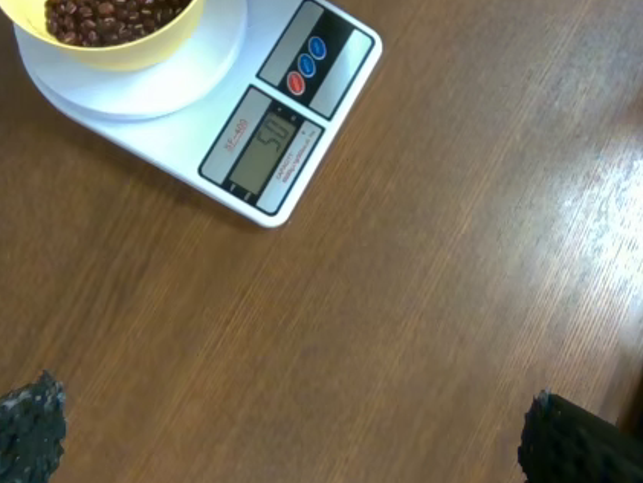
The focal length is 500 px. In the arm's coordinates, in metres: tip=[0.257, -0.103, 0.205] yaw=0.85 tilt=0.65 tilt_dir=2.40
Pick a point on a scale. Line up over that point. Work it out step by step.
Scale: at (228, 115)
Where the gripper would land: (293, 362)
Offset right in the image ≈ -0.043 m
Offset up in the image ≈ 0.152 m
Image right, in the arm's axes = (cos(yaw), sin(yaw)) = (cos(0.85), sin(0.85)) = (0.660, 0.751)
Image up, in the arm's axes = (-sin(yaw), cos(yaw)) = (-0.751, 0.660)
Move = offset right × image right + offset up × image up = -0.043 × (0.660, 0.751) + 0.152 × (-0.751, 0.660) = (-0.143, 0.068) m
New position = tip + move = (0.257, -0.103) + (-0.143, 0.068) = (0.114, -0.035) m
Length of the move = √((-0.143)² + 0.068²) = 0.158 m
Lined up before moving (within 0.02 m)? 0.158 ≥ 0.02, so no
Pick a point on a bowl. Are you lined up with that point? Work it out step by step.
Bowl: at (129, 58)
Where the gripper would land: (293, 362)
Offset right in the image ≈ -0.091 m
Offset up in the image ≈ 0.161 m
Image right, in the arm's axes = (cos(yaw), sin(yaw)) = (cos(0.85), sin(0.85)) = (0.660, 0.751)
Image up, in the arm's axes = (-sin(yaw), cos(yaw)) = (-0.751, 0.660)
Move = offset right × image right + offset up × image up = -0.091 × (0.660, 0.751) + 0.161 × (-0.751, 0.660) = (-0.181, 0.038) m
New position = tip + move = (0.257, -0.103) + (-0.181, 0.038) = (0.076, -0.065) m
Length of the move = √((-0.181)² + 0.038²) = 0.185 m
Lined up (within 0.02 m)? 0.185 ≥ 0.02, so no
